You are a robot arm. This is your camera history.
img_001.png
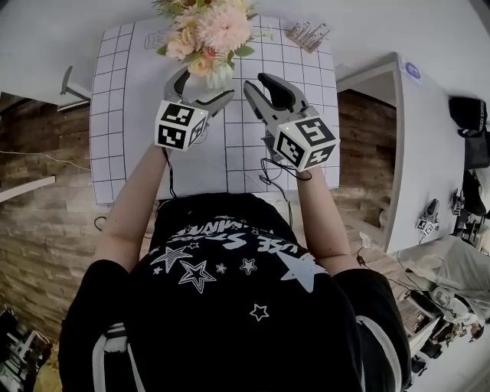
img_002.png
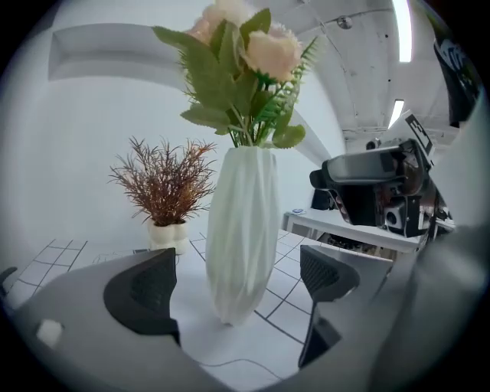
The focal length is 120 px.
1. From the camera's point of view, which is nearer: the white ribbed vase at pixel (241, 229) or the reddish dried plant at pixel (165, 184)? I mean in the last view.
the white ribbed vase
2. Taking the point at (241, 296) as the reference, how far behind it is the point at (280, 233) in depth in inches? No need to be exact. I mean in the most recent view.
14 inches
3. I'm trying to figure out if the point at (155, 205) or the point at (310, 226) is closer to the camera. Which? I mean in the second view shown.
the point at (155, 205)
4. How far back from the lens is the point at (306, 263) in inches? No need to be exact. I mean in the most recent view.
3 inches
